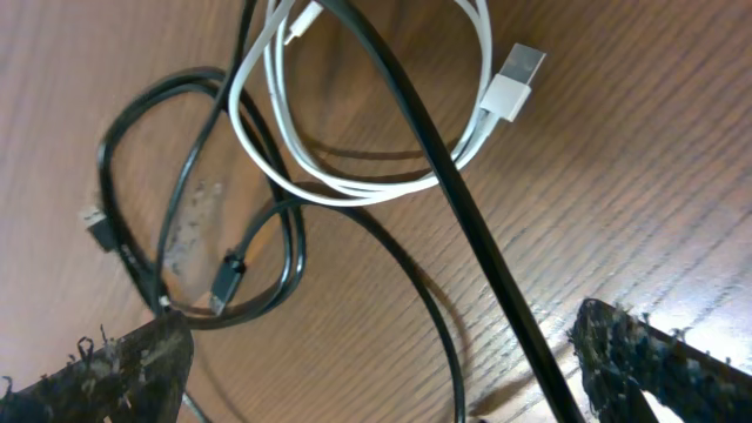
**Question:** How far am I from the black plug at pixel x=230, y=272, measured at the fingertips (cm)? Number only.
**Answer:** 15.1

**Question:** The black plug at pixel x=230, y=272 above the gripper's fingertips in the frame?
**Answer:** yes

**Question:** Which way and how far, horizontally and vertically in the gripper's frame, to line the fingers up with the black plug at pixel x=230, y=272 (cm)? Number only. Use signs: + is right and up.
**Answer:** -8.3, -5.4

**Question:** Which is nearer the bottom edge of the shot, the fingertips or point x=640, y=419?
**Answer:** point x=640, y=419

